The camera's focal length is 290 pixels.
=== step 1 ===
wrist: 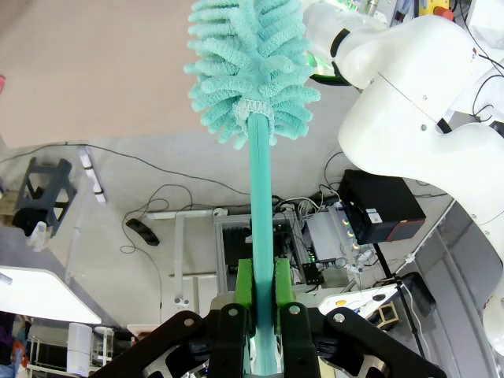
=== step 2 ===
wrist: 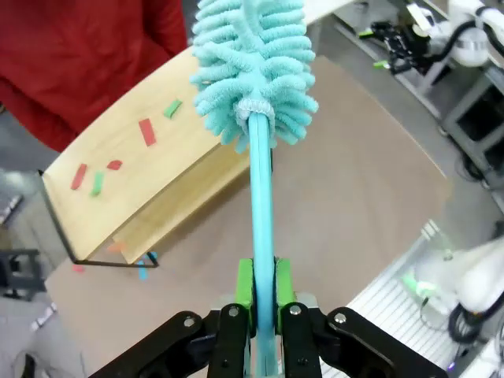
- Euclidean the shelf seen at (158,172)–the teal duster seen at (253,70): 33 cm
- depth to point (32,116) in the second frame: 56 cm
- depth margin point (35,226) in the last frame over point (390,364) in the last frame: 167 cm
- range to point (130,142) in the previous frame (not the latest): 155 cm
